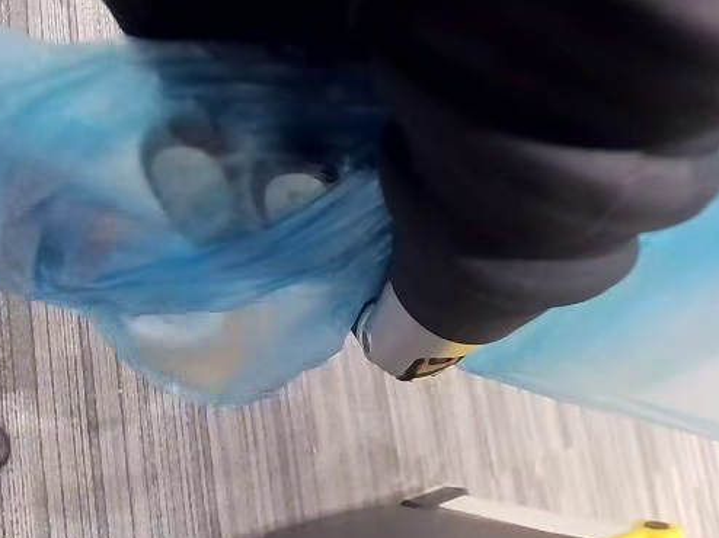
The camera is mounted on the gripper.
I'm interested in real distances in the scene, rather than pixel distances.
<question>Please give distance of the point at column 95, row 388 from the point at column 96, row 384. Roughly is fine.</question>
<answer>5 millimeters</answer>
<question>What's the distance from my viewpoint to the point at column 72, row 364? Roughly is fine.</question>
<answer>559 millimeters</answer>
<question>Camera distance of the point at column 220, row 435? Roughly is fine.</question>
<answer>609 millimeters</answer>
<question>Ranking the point at column 686, row 18 and the point at column 80, row 98 by distance from the camera, which comes out farther?</question>
<answer>the point at column 80, row 98</answer>
<question>Distance of the point at column 578, row 253 from the lens? Roughly is fine.</question>
<answer>69 millimeters</answer>
<question>Could you estimate how far the point at column 95, row 388 is from the camera? Roughly is fine.</question>
<answer>563 millimeters</answer>
<question>In this picture, how far from the camera is the point at column 96, row 384? Roughly is fine.</question>
<answer>564 millimeters</answer>
<question>Any idea how far the point at column 686, row 18 is from the point at column 220, row 435? Roughly is fine.</question>
<answer>658 millimeters</answer>
